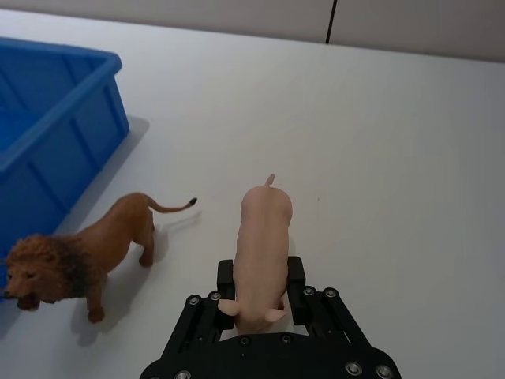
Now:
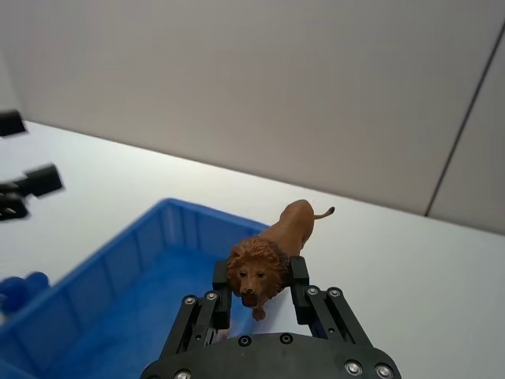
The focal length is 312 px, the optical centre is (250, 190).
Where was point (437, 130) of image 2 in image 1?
out of view
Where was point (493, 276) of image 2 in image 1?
[388, 90]
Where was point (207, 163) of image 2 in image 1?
[59, 16]
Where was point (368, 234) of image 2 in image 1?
[253, 67]
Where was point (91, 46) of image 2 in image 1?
out of view
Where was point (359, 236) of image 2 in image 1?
[242, 70]
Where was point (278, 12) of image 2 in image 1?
out of view
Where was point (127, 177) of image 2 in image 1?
out of view
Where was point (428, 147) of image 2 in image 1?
out of view
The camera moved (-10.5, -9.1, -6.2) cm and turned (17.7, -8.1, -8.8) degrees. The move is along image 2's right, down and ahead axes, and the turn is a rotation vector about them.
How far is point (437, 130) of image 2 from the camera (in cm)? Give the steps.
In image 1: out of view, so can't triangulate
Depth by eye ≈ 45.7 cm
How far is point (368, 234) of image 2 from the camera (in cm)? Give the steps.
In image 1: (253, 67)
Lens distortion: small
Corrected for the turn = (253, 67) rotated by (-17.7, 8.1, 8.8) degrees = (307, 173)
Shift in x = 307 - 368 = -61 px
Pixels from centre = 307 - 250 = 57 px
Depth = (focal length · move right - pixels from centre · move ahead) / shift = (312 · (-10.5) - 57 · (-6.2)) / (-61) = (-3276 - (-353.4)) / (-61) = -2922.6 / (-61) = 47.9 cm
